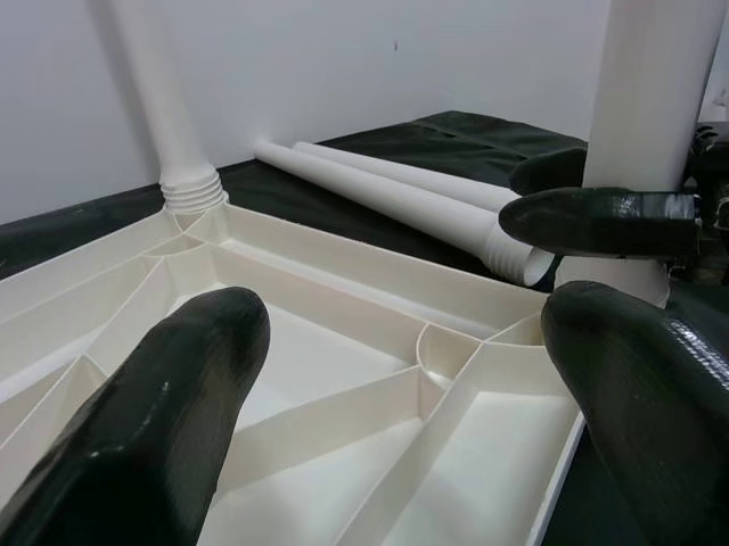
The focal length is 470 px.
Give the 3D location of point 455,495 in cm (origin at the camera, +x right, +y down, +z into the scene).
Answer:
(3.5, 9.0, 18.6)

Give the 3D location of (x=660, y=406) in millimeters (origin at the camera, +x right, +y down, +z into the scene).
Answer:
(42, 19, 66)

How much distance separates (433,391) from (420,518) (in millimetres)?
56

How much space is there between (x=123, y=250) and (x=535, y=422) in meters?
0.331

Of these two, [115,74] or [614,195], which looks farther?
[115,74]

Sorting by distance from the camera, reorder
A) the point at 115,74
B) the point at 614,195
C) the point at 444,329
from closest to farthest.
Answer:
the point at 614,195, the point at 444,329, the point at 115,74

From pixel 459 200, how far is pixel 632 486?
334 mm

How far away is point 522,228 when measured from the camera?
18.6 centimetres

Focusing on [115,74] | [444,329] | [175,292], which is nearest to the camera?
[444,329]

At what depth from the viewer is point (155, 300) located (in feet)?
1.018

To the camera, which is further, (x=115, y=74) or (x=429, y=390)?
(x=115, y=74)

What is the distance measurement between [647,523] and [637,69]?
162 millimetres

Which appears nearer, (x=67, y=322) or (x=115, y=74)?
(x=67, y=322)

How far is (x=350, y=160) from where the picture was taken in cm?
51.2

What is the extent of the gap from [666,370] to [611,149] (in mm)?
145

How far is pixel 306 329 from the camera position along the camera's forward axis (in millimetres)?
294

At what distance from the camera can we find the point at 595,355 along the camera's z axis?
82 millimetres

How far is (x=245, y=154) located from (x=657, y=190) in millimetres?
511

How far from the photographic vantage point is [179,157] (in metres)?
0.397

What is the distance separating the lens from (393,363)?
0.260 m

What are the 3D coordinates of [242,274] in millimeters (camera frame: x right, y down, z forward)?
(-92, 2, 337)

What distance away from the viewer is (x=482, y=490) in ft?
0.610

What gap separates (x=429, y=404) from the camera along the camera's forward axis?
0.719 feet
